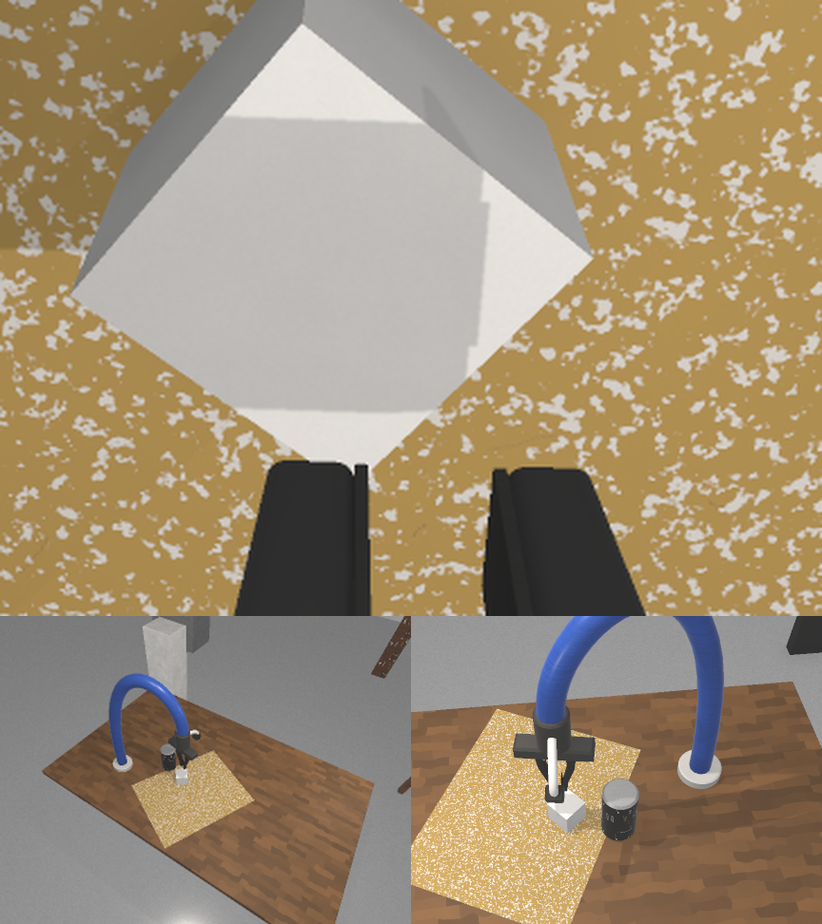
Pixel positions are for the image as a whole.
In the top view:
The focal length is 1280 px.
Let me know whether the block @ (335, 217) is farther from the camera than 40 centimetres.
no

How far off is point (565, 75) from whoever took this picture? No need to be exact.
22 centimetres

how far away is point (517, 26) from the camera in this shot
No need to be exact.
21 centimetres

